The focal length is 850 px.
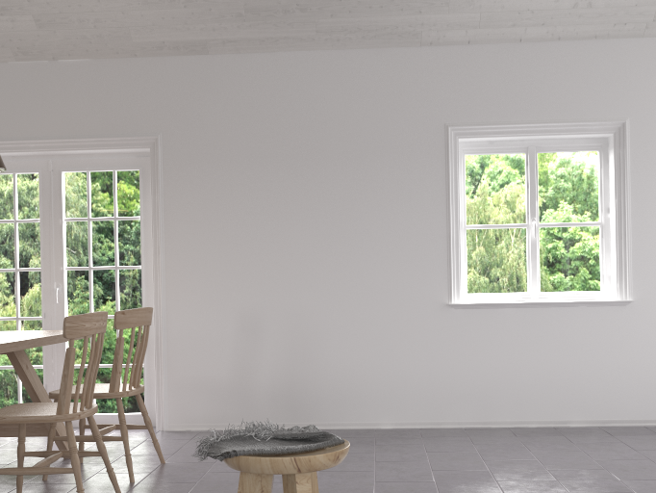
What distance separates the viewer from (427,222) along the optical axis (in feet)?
19.4

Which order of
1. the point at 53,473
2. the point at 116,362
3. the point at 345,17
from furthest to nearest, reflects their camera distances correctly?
the point at 345,17 → the point at 116,362 → the point at 53,473

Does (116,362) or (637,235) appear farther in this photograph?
(637,235)

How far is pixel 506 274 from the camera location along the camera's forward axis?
20.0 ft

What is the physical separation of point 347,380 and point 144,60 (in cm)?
267

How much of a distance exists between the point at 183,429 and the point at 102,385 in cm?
125

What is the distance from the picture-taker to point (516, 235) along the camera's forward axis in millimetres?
6096

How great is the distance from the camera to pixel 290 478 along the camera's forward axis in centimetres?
266

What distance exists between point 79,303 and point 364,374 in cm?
216

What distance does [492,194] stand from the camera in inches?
241

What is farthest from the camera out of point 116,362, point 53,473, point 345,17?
point 345,17

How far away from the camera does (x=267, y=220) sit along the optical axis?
599 cm

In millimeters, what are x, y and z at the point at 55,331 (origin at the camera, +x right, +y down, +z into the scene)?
(-1703, 532, 5294)

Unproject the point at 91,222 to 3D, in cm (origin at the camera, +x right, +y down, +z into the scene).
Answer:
(-174, -17, 628)

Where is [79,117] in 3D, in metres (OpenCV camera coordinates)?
(-1.76, -0.91, 6.10)

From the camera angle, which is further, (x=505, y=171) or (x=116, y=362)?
(x=505, y=171)

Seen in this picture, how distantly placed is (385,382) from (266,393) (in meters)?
0.83

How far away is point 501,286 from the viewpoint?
20.0 ft

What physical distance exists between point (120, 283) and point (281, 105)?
175 cm

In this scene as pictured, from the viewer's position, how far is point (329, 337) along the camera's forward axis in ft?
19.4

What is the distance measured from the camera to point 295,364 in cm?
593

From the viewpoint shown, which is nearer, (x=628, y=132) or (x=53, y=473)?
(x=53, y=473)

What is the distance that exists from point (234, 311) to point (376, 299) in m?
1.00
